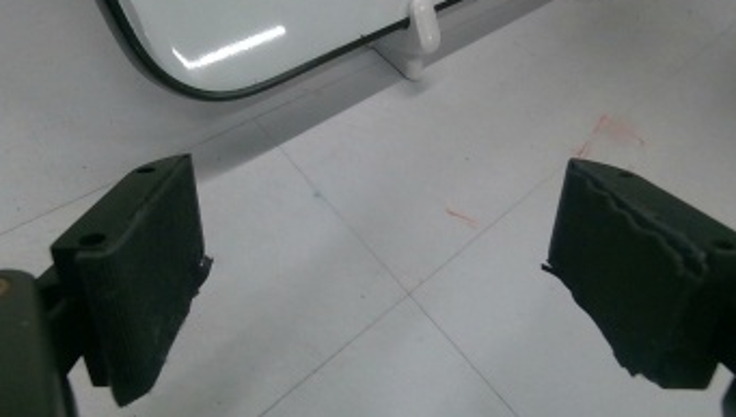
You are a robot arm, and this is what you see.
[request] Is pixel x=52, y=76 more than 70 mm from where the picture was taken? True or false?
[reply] true
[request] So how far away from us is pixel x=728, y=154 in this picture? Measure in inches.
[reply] roughly 10.1 in
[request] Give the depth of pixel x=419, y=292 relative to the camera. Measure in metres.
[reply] roughly 0.165 m
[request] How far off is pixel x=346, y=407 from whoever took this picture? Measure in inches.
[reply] roughly 5.4 in
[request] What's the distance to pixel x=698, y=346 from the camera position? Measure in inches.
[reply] roughly 2.9 in
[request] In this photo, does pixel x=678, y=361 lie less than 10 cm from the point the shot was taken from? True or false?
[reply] true
